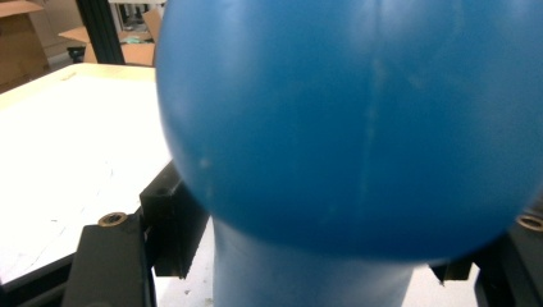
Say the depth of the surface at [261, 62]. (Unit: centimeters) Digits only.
4.1

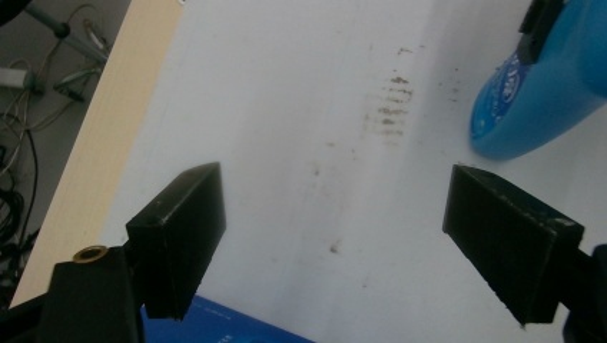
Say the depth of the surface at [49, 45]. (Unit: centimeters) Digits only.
129.3

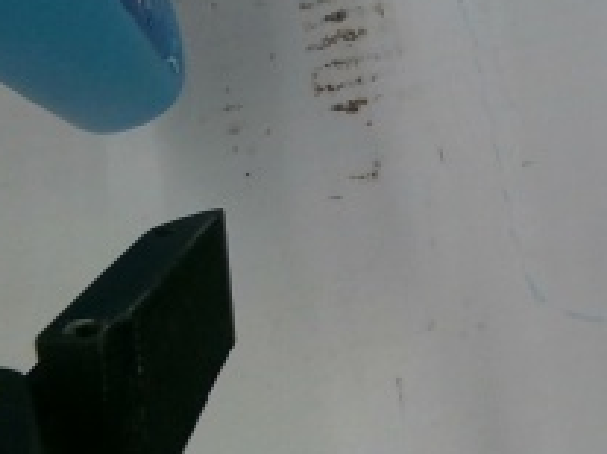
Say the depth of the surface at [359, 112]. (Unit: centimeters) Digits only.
29.4

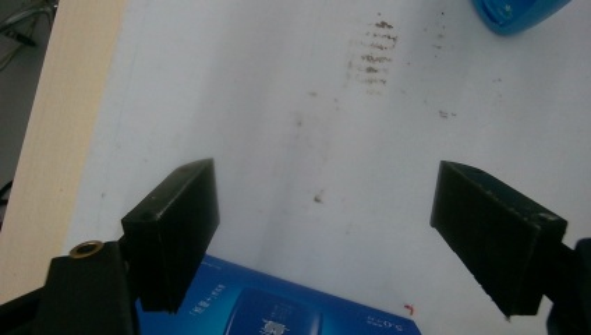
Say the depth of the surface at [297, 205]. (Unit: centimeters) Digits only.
29.7

